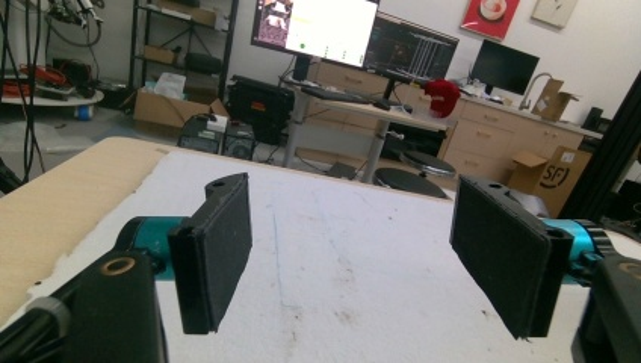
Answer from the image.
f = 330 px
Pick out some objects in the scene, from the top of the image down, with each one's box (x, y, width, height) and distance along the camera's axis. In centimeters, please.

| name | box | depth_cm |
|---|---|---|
| computer monitor | [251, 0, 127, 80] | 170.7 |
| black metal shelf | [129, 0, 110, 98] | 284.5 |
| computer monitor | [364, 12, 94, 68] | 192.1 |
| computer monitor | [470, 39, 70, 56] | 320.7 |
| cardboard box | [144, 45, 31, 19] | 275.7 |
| cardboard box | [532, 79, 47, 42] | 307.4 |
| black keyboard | [301, 86, 69, 18] | 153.5 |
| standing desk | [283, 86, 164, 97] | 232.0 |
| cardboard box | [133, 88, 95, 50] | 238.0 |
| wooden drawer cabinet | [461, 101, 58, 29] | 298.8 |
| wooden drawer cabinet | [449, 119, 63, 38] | 302.2 |
| standing desk | [0, 138, 588, 225] | 27.7 |
| cardboard box | [508, 147, 83, 71] | 278.4 |
| wooden drawer cabinet | [444, 148, 67, 34] | 309.4 |
| black stool | [375, 151, 82, 47] | 139.1 |

